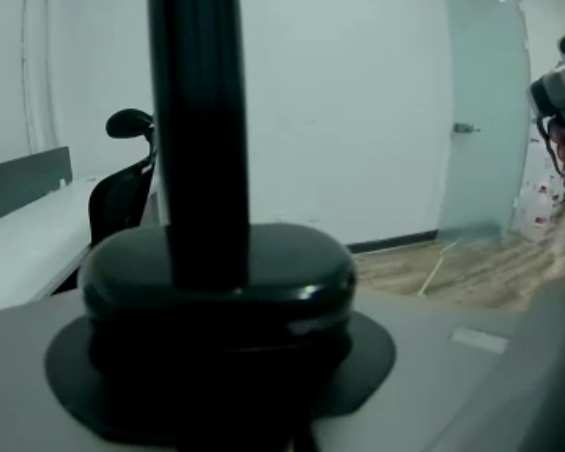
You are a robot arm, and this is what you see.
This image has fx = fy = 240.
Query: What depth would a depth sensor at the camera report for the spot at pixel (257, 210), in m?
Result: 1.828 m.
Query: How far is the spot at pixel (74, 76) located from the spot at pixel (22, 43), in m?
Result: 0.423 m.
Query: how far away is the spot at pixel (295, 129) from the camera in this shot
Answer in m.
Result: 1.591 m.
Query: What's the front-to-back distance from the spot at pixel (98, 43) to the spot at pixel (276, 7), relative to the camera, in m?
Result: 0.264 m.
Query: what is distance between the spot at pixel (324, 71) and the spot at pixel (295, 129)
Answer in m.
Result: 0.467 m.
